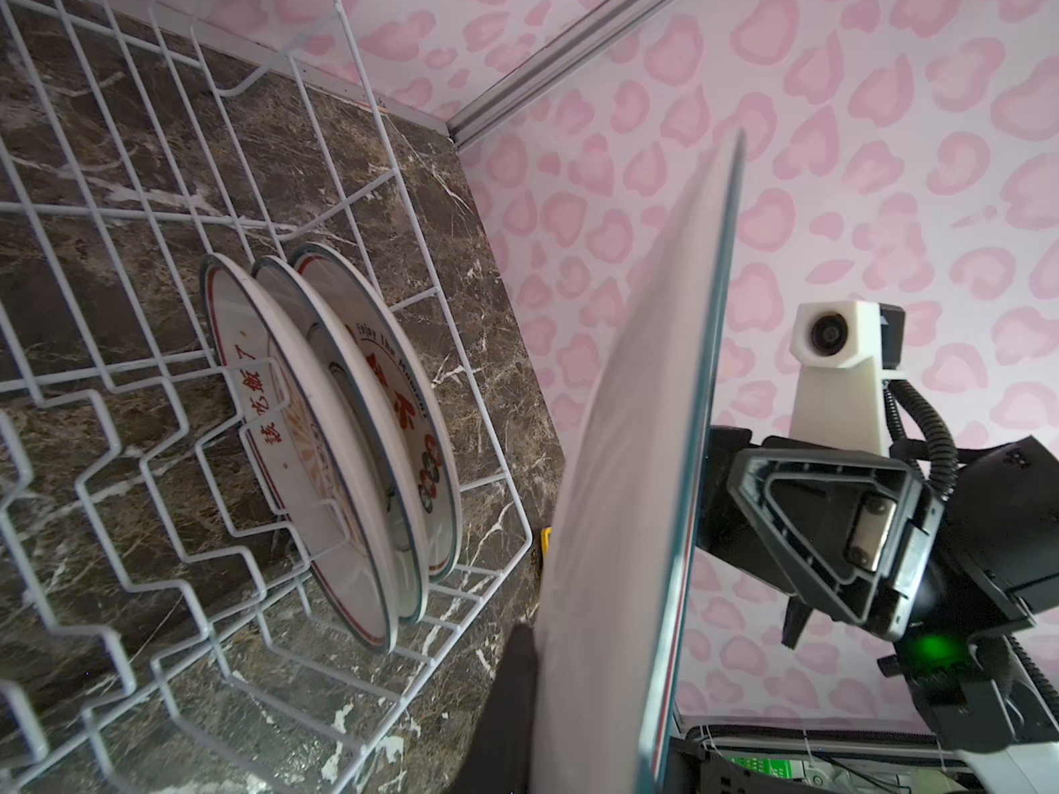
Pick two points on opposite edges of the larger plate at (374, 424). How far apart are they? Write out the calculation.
Actual size ≈ 13.9 cm
Opposite edges: (291, 267), (427, 583)
Apparent size = √((427 - 291)² + (583 - 267)²) = 344 px
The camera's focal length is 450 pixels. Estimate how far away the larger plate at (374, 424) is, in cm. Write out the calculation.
Distance from the camera = focal length × actual size / apparent size = 450 × 13.9 / 344 = 18.2 cm
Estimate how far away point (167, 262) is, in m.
0.287
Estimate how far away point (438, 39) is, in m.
0.506
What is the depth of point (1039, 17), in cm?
45.0
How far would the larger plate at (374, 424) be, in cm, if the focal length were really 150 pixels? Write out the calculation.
Distance from the camera = focal length × actual size / apparent size = 150 × 13.9 / 344 = 6.1 cm
